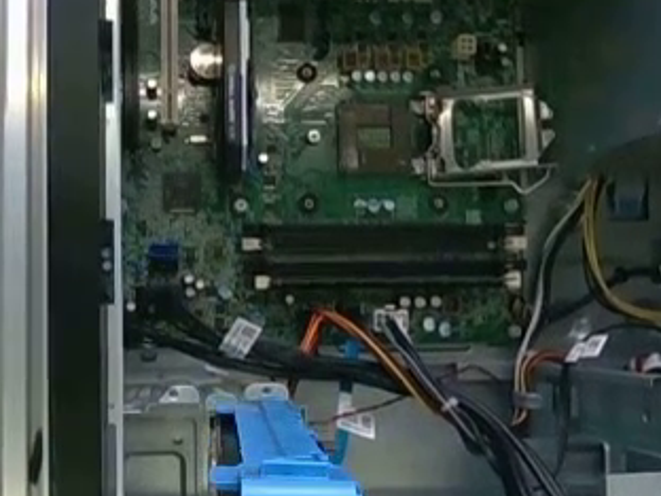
distance from camera to the spot at pixel 551,321?
0.508 m

What's the length of the vector from the spot at pixel 551,321 to the spot at pixel 259,56?
0.229 m

i need the depth for the spot at pixel 259,56
0.483 m

I'd like the distance from the camera to the spot at pixel 515,174.
0.496 m

